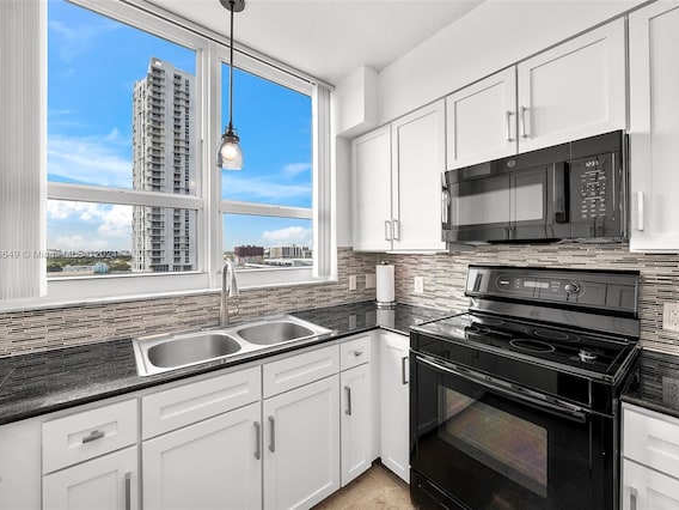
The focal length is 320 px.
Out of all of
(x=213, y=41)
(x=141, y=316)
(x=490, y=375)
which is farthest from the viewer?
(x=213, y=41)

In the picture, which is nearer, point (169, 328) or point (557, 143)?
point (557, 143)

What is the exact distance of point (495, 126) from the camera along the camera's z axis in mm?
1566

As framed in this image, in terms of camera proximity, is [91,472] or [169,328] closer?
[91,472]

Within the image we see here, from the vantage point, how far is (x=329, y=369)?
64.1 inches

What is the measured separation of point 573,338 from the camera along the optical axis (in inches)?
55.6

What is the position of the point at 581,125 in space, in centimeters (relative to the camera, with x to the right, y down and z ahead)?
(100, -53, 128)

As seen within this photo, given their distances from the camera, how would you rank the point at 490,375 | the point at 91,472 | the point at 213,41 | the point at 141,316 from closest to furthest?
the point at 91,472, the point at 490,375, the point at 141,316, the point at 213,41

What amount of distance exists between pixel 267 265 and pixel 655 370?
2.06 meters

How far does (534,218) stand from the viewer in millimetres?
1396

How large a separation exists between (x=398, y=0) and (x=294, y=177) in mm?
1233

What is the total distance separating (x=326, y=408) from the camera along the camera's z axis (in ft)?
5.34

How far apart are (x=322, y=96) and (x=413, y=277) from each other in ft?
5.11

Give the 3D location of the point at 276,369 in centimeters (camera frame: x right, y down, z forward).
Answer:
(-28, 52, 144)

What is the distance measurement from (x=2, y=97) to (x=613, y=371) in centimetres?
258

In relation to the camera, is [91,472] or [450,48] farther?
[450,48]

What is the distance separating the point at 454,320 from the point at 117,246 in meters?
1.88

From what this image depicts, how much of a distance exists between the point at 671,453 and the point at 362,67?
94.7 inches

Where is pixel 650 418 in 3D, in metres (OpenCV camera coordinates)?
(0.95, 0.50, 0.94)

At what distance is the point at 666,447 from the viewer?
36.3 inches

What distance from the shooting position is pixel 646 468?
954 mm

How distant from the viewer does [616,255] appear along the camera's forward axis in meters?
1.44

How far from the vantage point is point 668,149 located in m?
1.08
